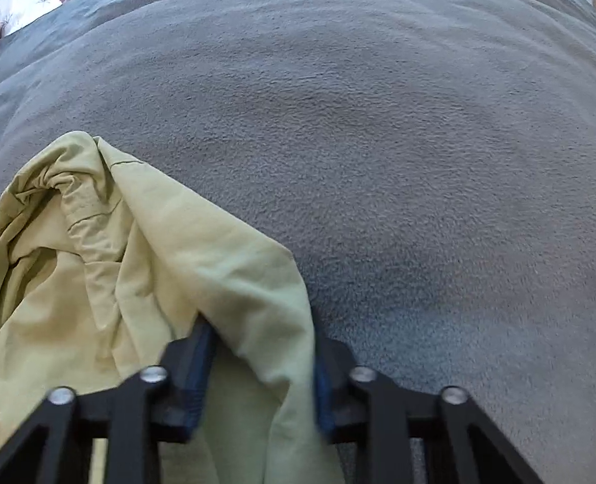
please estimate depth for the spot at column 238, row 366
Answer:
9.7cm
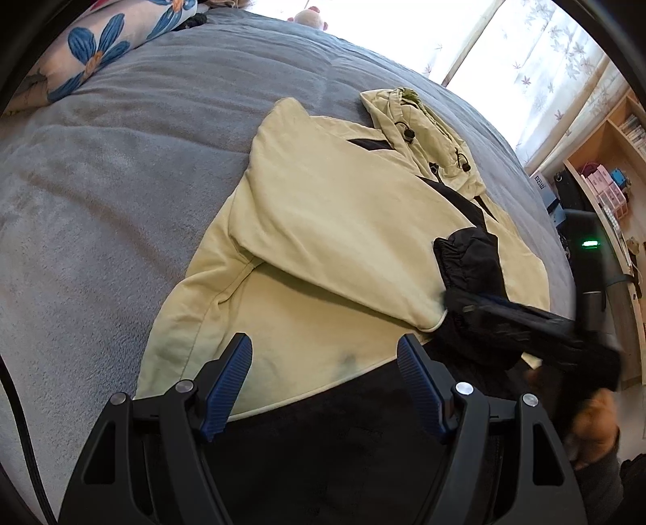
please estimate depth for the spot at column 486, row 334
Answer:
17.3cm
